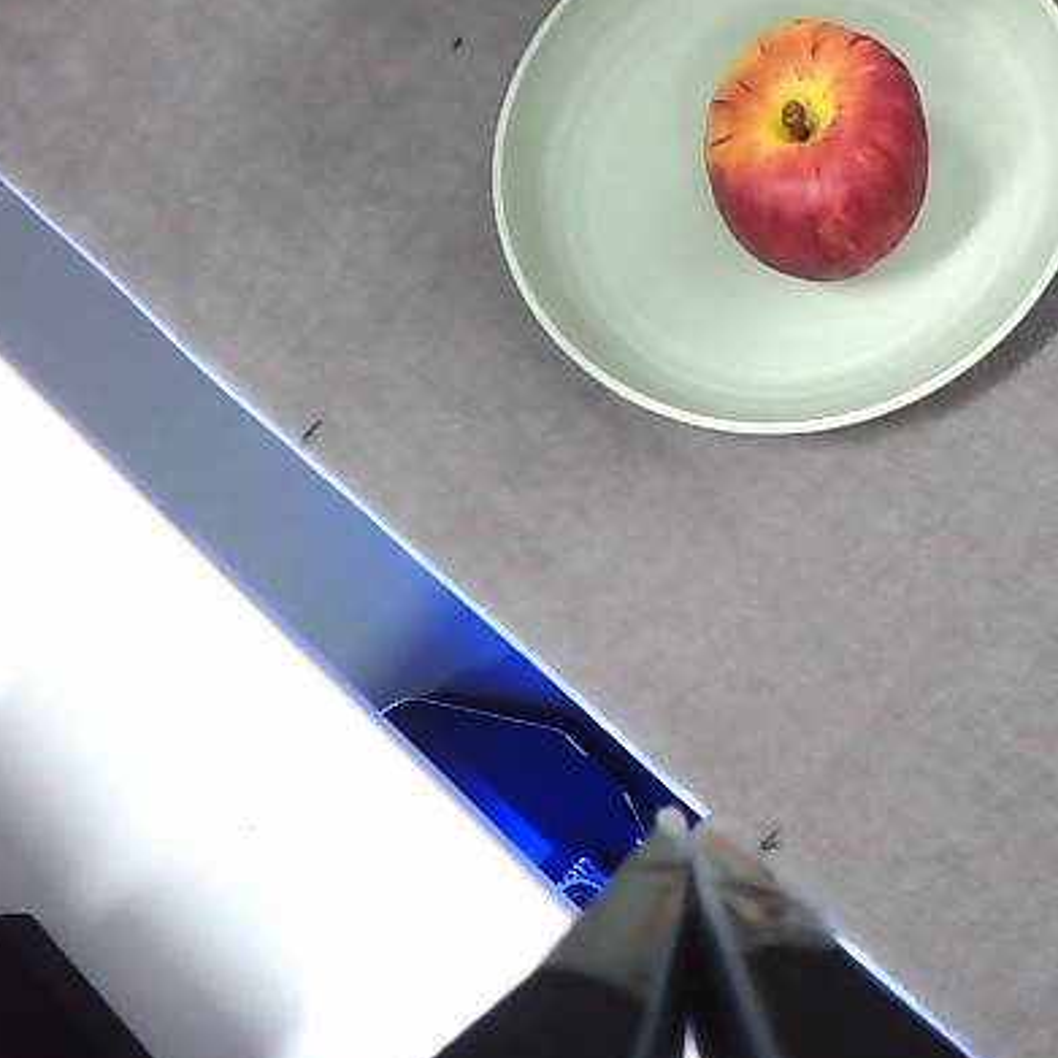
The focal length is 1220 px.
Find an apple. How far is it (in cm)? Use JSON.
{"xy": [818, 136], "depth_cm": 36.0}
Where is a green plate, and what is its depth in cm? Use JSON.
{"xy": [631, 271], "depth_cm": 43.3}
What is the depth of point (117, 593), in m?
0.43
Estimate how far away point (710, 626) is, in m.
0.40
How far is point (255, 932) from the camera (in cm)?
39.9
